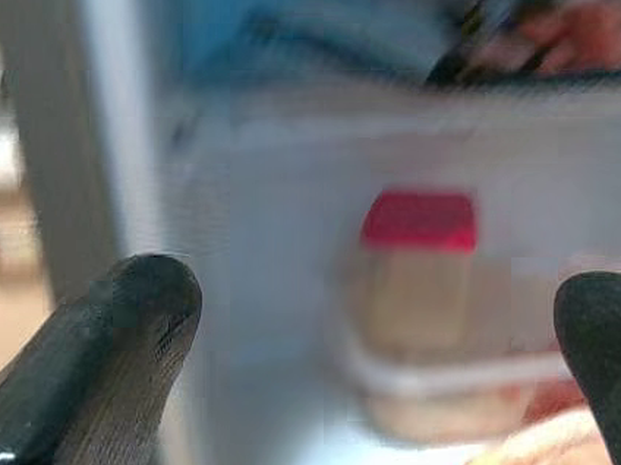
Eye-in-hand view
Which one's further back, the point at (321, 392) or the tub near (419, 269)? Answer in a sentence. Ranking the point at (321, 392) and the tub near (419, 269) by depth, the farther comes out as the point at (321, 392).
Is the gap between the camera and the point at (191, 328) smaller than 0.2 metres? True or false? True.
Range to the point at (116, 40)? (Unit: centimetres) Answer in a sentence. The point at (116, 40) lies at roughly 16 centimetres from the camera.
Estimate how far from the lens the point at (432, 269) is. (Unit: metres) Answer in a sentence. The point at (432, 269) lies at roughly 0.32 metres from the camera.
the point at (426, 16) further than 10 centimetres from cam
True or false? True.
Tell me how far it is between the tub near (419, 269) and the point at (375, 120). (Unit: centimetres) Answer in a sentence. The estimated distance from the point at (375, 120) to the tub near (419, 269) is 9 centimetres.
